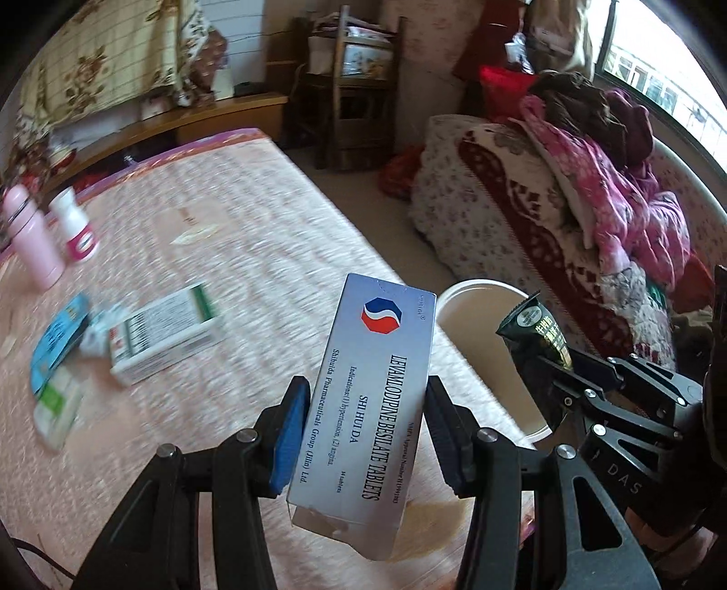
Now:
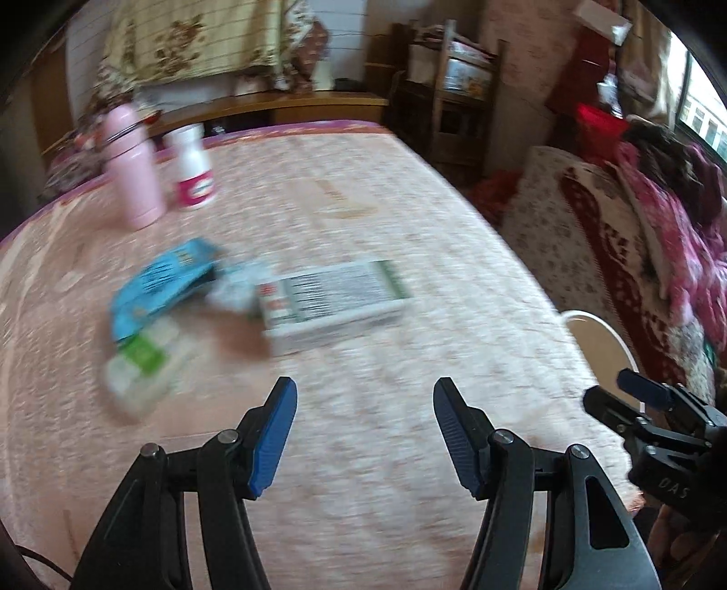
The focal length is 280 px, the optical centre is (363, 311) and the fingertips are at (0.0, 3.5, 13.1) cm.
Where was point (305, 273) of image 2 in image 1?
[140, 312]
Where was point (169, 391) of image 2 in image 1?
[71, 426]
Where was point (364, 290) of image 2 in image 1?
[179, 318]
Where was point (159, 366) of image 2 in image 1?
[62, 408]
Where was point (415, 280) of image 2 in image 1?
[243, 292]
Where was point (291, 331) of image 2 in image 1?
[124, 367]
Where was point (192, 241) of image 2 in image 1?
[78, 295]
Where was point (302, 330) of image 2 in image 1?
[131, 364]
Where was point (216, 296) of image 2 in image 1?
[83, 345]
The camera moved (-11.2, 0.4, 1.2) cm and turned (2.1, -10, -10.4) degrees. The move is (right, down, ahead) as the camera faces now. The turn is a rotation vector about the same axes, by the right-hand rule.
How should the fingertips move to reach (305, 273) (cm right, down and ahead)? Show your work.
In image 1: (140, 312)
Lens distortion: too large to triangulate
Estimated depth ≈ 19.4 cm
Right of the camera = (x − centre x) × depth / focal length = (305 − 363) × 19.4 / 280 = -4.0 cm
Down from the camera = (y − centre y) × depth / focal length = (273 − 311) × 19.4 / 280 = -2.6 cm
From the fingertips = (right, down, depth) − fingertips = (-4.0, -2.6, 19.4) − (0.0, 3.5, 13.1) = (-4.0, -6.1, 6.3) cm
Between the fingers? no
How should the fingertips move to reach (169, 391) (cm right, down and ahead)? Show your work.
In image 1: (71, 426)
Lens distortion: too large to triangulate
Estimated depth ≈ 16.1 cm
Right of the camera ≈ -14.1 cm
Down from the camera ≈ 5.8 cm
From the fingertips = (right, down, depth) − fingertips = (-14.1, 5.8, 16.1) − (0.0, 3.5, 13.1) = (-14.1, 2.3, 3.0) cm
Between the fingers? no
